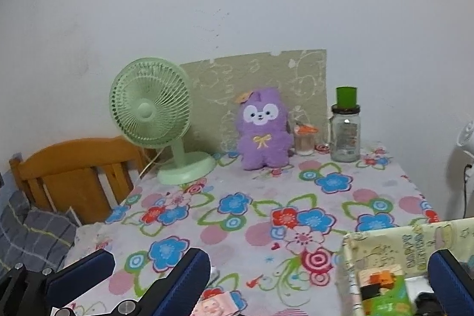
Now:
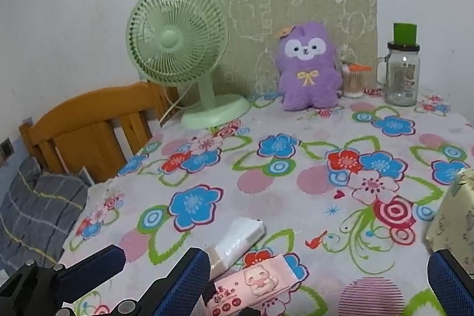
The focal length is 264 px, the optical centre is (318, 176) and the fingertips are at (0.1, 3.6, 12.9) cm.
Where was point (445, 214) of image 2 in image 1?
[342, 264]
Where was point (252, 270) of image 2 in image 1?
[208, 301]
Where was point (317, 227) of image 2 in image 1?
[256, 271]
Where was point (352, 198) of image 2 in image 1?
[286, 249]
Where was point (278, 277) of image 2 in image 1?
[225, 306]
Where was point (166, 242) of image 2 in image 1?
[147, 280]
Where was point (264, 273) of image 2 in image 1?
[215, 304]
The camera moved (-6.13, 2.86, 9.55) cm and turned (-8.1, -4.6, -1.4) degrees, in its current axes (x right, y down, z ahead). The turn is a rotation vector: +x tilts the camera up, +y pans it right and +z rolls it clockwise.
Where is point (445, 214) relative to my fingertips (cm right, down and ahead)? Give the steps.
In image 1: (342, 264)
Lens distortion: too large to triangulate
Depth ≈ 20.2 cm
Right of the camera ≈ 10.7 cm
Down from the camera ≈ 3.2 cm
From the fingertips = (right, down, depth) − fingertips = (10.7, 3.2, 20.2) − (0.1, 3.6, 12.9) = (10.6, -0.4, 7.3) cm
Would closing now pinch that exact spot? no
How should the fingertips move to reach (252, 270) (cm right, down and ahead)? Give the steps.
In image 1: (208, 301)
Lens distortion: too large to triangulate
Depth ≈ 23.1 cm
Right of the camera ≈ -6.1 cm
Down from the camera ≈ 8.8 cm
From the fingertips = (right, down, depth) − fingertips = (-6.1, 8.8, 23.1) − (0.1, 3.6, 12.9) = (-6.2, 5.2, 10.2) cm
Would closing now pinch that exact spot? no
